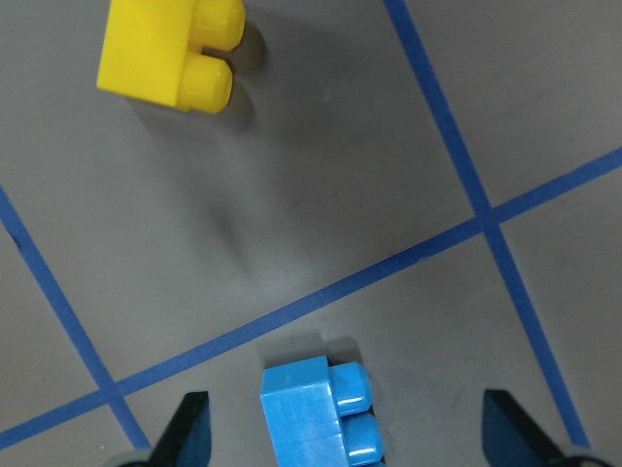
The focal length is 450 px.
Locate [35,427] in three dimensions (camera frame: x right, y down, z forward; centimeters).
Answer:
(-16.1, 11.2, 25.7)

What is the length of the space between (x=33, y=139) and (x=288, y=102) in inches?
5.18

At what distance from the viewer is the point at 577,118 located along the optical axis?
23.6 centimetres

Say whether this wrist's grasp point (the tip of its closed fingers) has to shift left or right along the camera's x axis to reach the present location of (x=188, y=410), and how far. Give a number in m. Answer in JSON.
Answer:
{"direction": "left", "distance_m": 0.049}

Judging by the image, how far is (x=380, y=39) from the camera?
0.743ft

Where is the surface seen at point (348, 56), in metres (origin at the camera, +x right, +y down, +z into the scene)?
(0.017, -0.089, 0.228)

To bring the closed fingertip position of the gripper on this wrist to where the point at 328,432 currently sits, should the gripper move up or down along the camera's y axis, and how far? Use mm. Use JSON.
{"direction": "down", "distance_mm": 43}

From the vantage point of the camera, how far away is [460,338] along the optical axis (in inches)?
10.04

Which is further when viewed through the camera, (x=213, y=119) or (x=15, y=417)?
(x=15, y=417)

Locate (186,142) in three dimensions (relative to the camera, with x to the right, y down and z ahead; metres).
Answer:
(-0.067, -0.047, 0.232)

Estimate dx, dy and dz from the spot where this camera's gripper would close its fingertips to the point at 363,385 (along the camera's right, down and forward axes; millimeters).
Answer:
(13, 21, 72)

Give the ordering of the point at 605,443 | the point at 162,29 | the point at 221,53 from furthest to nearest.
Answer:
the point at 605,443
the point at 221,53
the point at 162,29

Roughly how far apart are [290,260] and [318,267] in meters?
0.016

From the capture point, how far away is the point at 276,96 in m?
0.230

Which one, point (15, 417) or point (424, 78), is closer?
point (424, 78)

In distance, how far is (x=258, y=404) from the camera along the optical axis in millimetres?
259

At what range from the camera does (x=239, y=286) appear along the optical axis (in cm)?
24.7

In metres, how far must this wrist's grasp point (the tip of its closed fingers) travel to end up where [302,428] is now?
0.080

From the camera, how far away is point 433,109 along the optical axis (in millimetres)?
233

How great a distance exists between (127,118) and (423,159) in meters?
0.154

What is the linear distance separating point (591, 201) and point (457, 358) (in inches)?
4.46

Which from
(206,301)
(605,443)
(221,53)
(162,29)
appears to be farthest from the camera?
(605,443)

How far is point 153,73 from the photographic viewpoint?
0.669 ft

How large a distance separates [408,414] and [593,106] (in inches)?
7.78

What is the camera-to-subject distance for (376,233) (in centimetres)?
24.3

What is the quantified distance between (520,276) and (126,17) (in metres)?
0.237

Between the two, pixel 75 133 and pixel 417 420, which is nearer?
pixel 75 133
